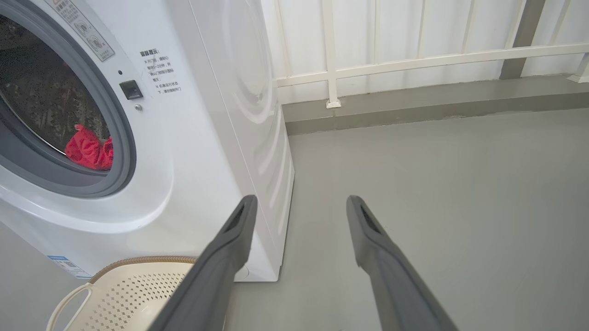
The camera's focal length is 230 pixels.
how far apart the spot at (268,147) and the spot at (259,188)
(A) 24cm (B) 12cm
(B)

Which is farther away in this picture, the spot at (268,147) or the spot at (410,31)?
(A) the spot at (268,147) (B) the spot at (410,31)
(B)

What's farther from the viewpoint: the spot at (284,62) or the spot at (471,303)?
(A) the spot at (471,303) (B) the spot at (284,62)
(B)

